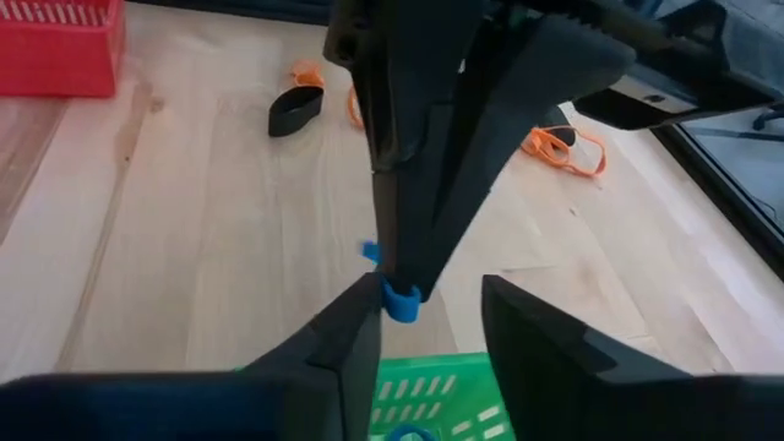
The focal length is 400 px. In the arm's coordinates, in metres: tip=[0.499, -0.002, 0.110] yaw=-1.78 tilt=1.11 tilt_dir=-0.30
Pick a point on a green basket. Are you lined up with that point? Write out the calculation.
Green basket: at (436, 391)
Spot straight below the gripper: (433, 288)
Error right in the image ≈ 0.023 m
Error up in the image ≈ 0.002 m
Image right, in the arm's axes = (cos(yaw), sin(yaw)) = (cos(-1.78), sin(-1.78)) = (-0.208, -0.978)
Image up, in the arm's axes = (-sin(yaw), cos(yaw)) = (0.978, -0.208)
Move = error right × image right + error up × image up = 0.023 × (-0.208, -0.978) + 0.002 × (0.978, -0.208) = (-0.003, -0.023) m
Target = tip + move = (0.499, -0.002) + (-0.003, -0.023) = (0.496, -0.025) m
Distance to move = √((-0.003)² + (-0.023)²) = 0.023 m
Lined up (within 0.02 m)? 0.023 ≥ 0.02, so no
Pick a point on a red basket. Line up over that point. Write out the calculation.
Red basket: at (61, 36)
Spot straight below the gripper: (433, 288)
Error right in the image ≈ -0.208 m
Error up in the image ≈ 0.185 m
Image right, in the arm's axes = (cos(yaw), sin(yaw)) = (cos(-1.78), sin(-1.78)) = (-0.208, -0.978)
Image up, in the arm's axes = (-sin(yaw), cos(yaw)) = (0.978, -0.208)
Move = error right × image right + error up × image up = -0.208 × (-0.208, -0.978) + 0.185 × (0.978, -0.208) = (0.224, 0.165) m
Target = tip + move = (0.499, -0.002) + (0.224, 0.165) = (0.723, 0.163) m
Distance to move = √(0.224² + 0.165²) = 0.278 m
Lined up to begin with (within 0.02 m)? 0.278 ≥ 0.02, so no
